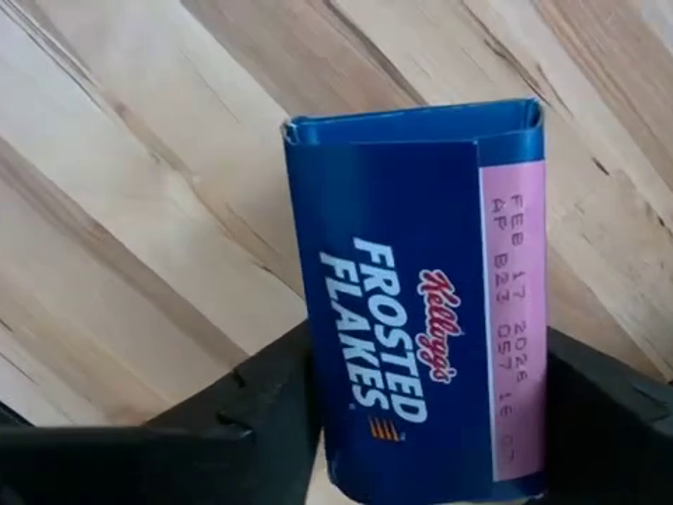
The estimated distance from pixel (247, 204) to the blue cereal box at (414, 293) is 0.138 metres.
From the camera, pixel (185, 44) is more distant than pixel (432, 209) by 0.117 metres.
From the camera, pixel (89, 383) is more distant than pixel (476, 44) by 0.043 metres.
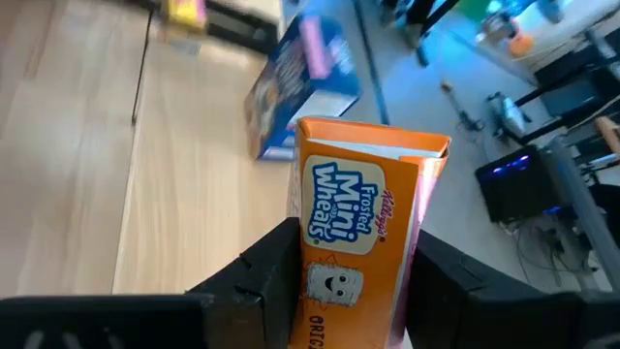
The estimated distance from the orange box at (359, 223) to pixel (532, 20) is 5.495 metres.
From the camera, pixel (53, 47) is more distant than the orange box at (359, 223) by 0.315 metres.
From the camera, pixel (502, 94) is more distant than pixel (593, 111) by 0.902 metres.
